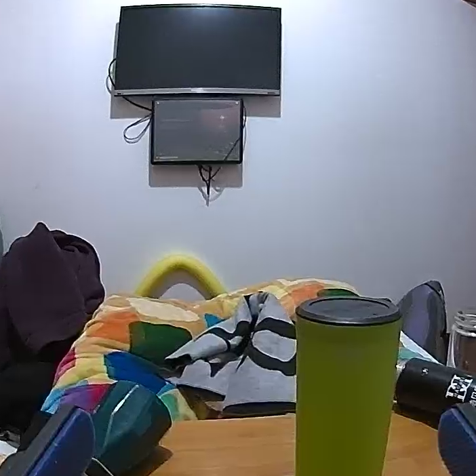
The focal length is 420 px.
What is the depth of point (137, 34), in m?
1.530
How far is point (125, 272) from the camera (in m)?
1.855
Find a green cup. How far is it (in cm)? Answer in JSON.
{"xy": [348, 338], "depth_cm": 22.4}
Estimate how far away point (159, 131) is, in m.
1.665
